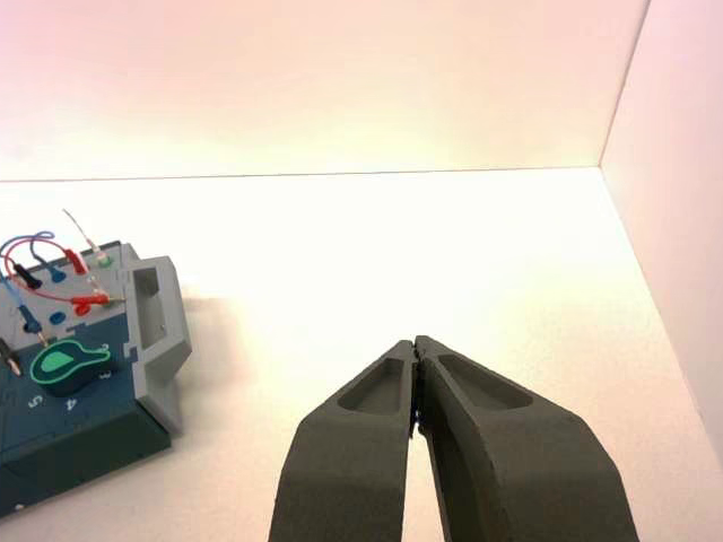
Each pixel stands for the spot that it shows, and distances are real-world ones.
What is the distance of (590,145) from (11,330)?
715 millimetres

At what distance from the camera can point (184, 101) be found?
65.8 centimetres

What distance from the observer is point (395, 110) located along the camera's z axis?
641 millimetres

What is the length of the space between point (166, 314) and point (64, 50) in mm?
405

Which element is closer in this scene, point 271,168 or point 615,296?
point 615,296

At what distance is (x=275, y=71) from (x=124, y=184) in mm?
312

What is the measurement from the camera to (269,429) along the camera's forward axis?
464 mm

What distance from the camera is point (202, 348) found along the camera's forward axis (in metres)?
0.54

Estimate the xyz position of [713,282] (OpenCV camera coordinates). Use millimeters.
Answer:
(317, 11, 413)

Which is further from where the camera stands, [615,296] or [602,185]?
[602,185]

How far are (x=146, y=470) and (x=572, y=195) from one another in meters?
0.59

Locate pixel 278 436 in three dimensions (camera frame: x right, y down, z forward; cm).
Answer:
(-7.7, 15.6, 45.8)

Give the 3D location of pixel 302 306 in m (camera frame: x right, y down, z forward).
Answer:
(-0.067, 0.041, 0.559)

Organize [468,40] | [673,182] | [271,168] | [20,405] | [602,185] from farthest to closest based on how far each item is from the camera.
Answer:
1. [271,168]
2. [602,185]
3. [468,40]
4. [673,182]
5. [20,405]

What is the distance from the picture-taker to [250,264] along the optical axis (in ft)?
2.01

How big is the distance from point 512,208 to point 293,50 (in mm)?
346

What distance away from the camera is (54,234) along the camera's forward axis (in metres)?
0.69

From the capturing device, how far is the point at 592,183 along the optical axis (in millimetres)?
655

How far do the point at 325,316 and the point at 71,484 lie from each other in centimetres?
27.9

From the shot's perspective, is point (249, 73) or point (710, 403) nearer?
point (710, 403)

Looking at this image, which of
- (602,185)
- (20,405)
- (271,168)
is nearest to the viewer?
(20,405)

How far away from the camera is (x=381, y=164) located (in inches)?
27.72

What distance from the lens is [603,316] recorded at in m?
0.51
